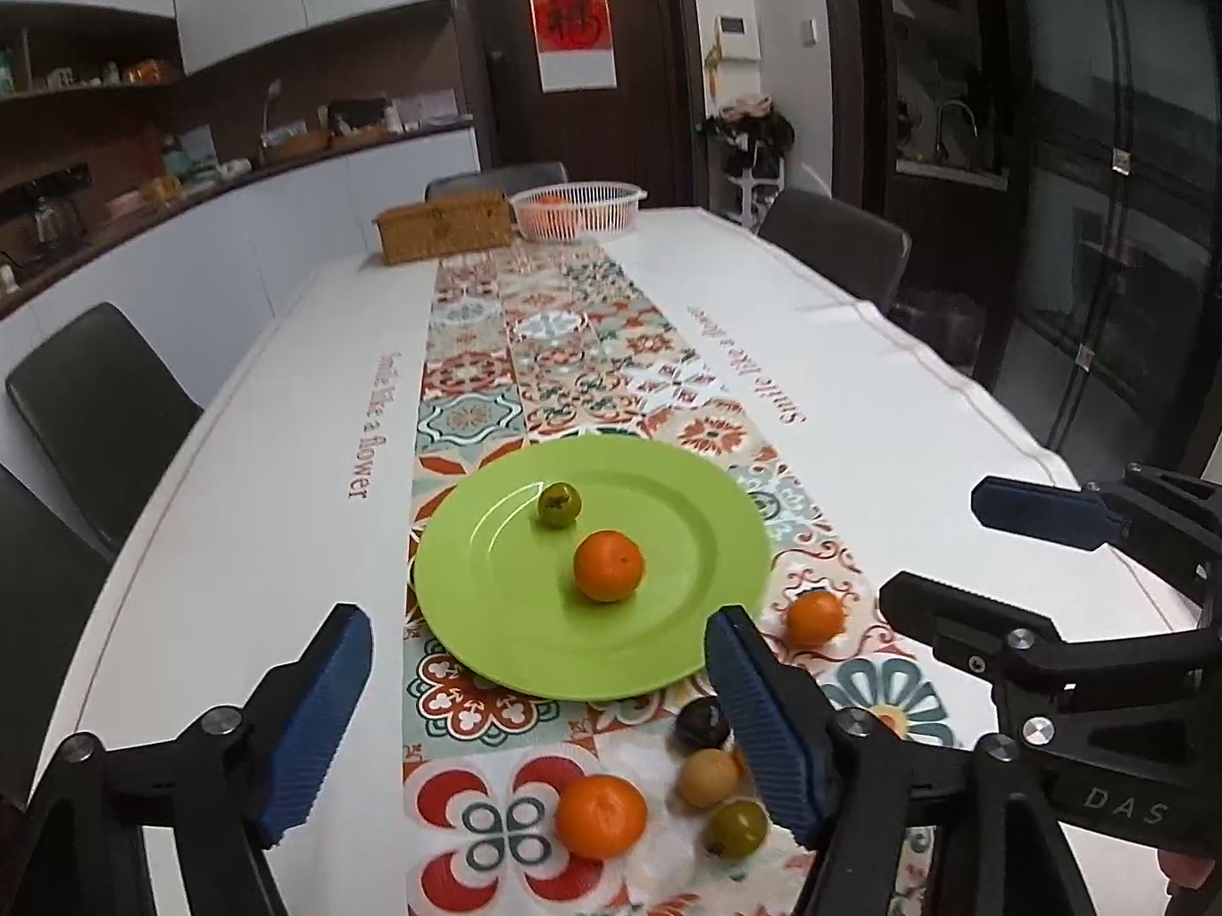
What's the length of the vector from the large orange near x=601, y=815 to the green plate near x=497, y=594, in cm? Roughly 16.0 centimetres
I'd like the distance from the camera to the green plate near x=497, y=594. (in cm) Roughly 32.9 centimetres
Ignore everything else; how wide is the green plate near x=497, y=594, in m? Roughly 0.215 metres
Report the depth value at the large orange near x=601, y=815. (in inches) Roughly 7.6 inches
